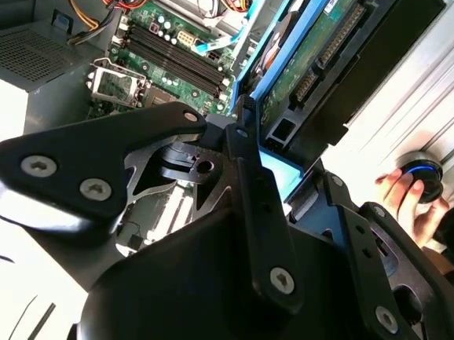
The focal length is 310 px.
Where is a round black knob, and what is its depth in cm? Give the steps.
Location: (419, 163)
Endpoints: (411, 152), (438, 197)
Apparent size = √((438 - 411)² + (197 - 152)²) = 52 px
Physical size ≈ 7.4 cm
Distance from the camera = focal length × physical size / apparent size = 310 × 7.4 / 52 = 44.1 cm
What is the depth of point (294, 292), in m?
0.062
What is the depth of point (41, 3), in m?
0.393
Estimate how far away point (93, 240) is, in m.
0.065
